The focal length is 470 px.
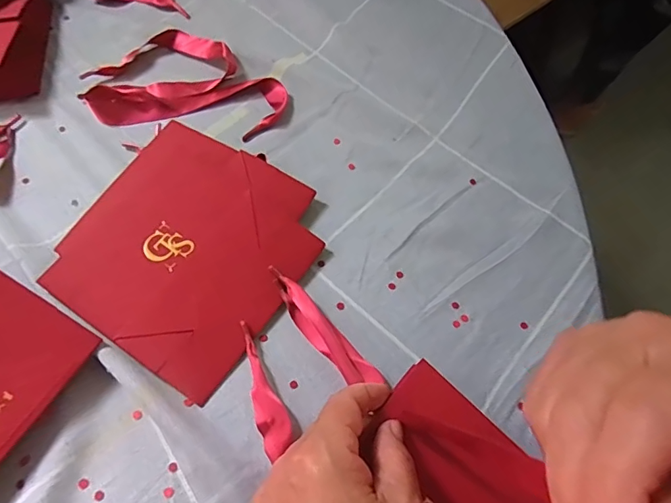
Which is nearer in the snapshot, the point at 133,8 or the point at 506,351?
the point at 506,351

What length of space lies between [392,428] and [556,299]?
16.5cm

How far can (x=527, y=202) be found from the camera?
0.385 meters

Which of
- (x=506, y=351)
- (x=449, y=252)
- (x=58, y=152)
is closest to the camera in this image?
(x=506, y=351)

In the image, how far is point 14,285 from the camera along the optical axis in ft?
0.959

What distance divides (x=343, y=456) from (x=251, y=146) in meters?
0.272

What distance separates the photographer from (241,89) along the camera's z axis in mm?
437

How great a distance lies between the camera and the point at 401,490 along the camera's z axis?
0.217 m

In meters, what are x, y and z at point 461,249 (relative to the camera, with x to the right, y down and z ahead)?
(0.096, -0.001, 0.360)

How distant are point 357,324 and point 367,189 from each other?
0.120 m

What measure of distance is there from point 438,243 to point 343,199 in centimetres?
8.3

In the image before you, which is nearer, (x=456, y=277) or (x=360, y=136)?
(x=456, y=277)

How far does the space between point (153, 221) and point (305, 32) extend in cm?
26.8

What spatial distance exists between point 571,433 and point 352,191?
263 millimetres

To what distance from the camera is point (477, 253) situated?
357 millimetres

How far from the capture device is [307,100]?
42.8cm

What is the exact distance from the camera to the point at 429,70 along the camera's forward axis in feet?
1.515

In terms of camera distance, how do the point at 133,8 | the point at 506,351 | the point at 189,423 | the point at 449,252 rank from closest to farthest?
the point at 189,423
the point at 506,351
the point at 449,252
the point at 133,8

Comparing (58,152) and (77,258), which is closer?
(77,258)

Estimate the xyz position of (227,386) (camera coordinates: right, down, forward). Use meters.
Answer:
(-0.069, 0.086, 0.300)

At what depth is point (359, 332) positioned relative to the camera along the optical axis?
1.057 feet

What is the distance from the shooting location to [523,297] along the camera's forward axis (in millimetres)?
341

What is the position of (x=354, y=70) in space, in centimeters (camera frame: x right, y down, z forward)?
(1.9, -17.7, 45.8)
